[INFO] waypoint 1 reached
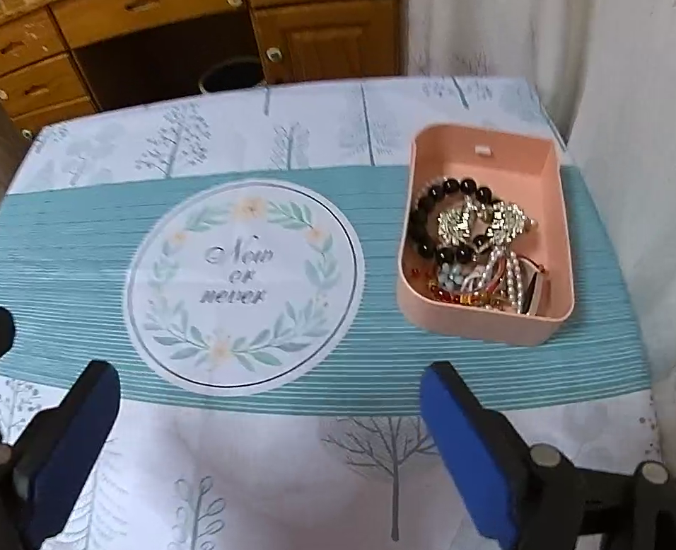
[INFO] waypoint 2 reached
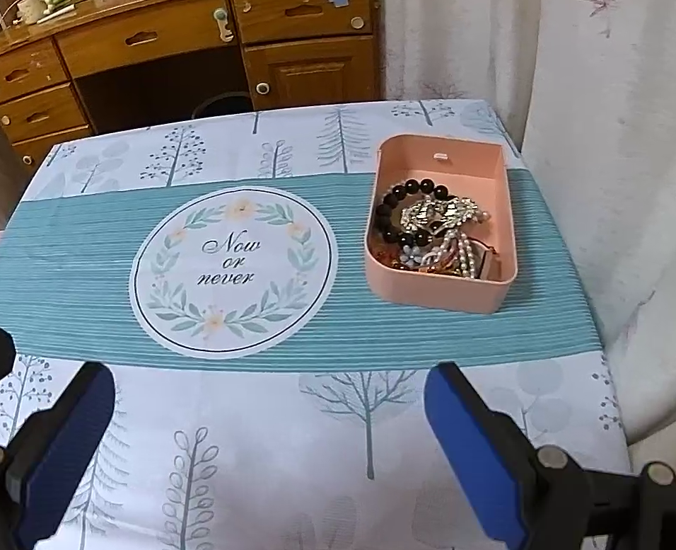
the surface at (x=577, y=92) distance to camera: 31cm
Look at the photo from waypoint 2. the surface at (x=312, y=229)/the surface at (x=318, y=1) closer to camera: the surface at (x=312, y=229)
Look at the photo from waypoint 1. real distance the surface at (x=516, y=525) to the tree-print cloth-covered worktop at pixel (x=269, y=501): 22cm
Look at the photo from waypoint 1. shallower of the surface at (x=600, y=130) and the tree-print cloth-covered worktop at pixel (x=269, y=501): the tree-print cloth-covered worktop at pixel (x=269, y=501)
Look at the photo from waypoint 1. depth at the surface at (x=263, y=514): 25cm
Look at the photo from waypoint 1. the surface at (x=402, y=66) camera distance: 98cm
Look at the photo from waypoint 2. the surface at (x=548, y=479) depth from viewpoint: 7cm
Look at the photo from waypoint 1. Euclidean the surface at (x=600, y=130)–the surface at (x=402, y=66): 76cm
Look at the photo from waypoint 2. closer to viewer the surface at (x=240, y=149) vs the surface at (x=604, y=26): the surface at (x=604, y=26)
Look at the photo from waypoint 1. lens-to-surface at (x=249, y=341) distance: 31cm
